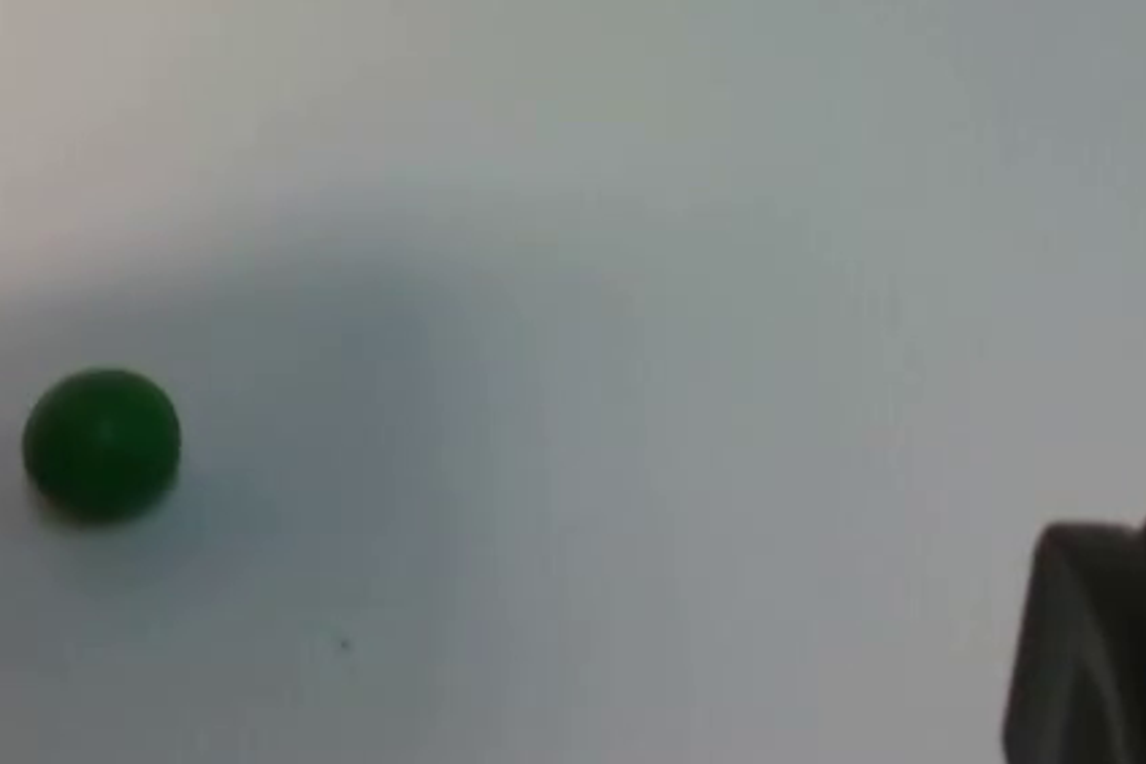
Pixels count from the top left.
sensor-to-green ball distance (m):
0.457
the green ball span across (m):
0.042
